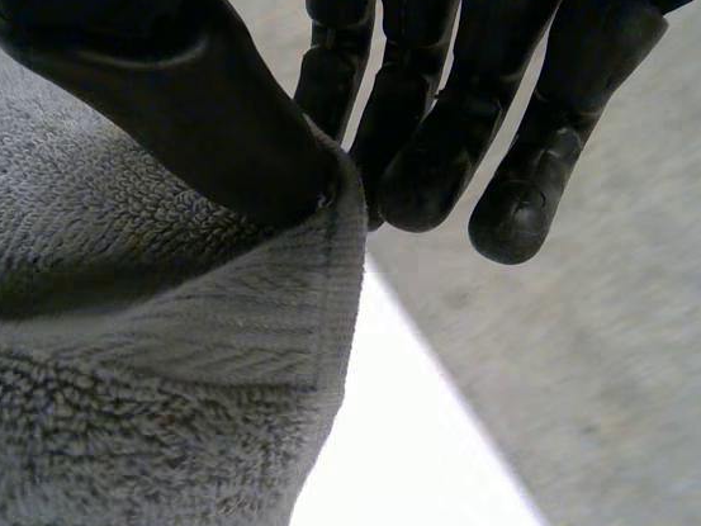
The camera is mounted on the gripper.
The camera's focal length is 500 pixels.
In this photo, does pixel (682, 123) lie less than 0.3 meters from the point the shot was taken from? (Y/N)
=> N
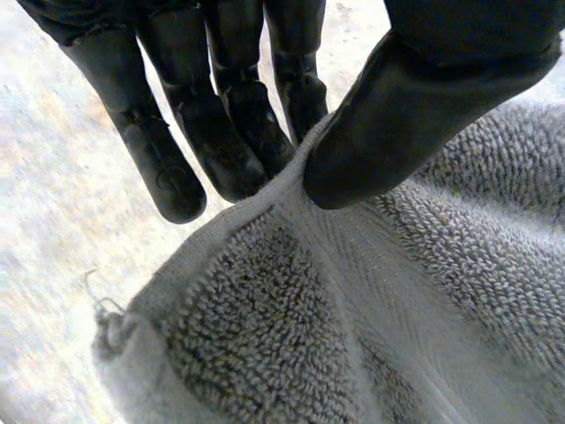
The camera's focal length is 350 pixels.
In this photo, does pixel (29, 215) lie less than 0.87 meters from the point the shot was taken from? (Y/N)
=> Y
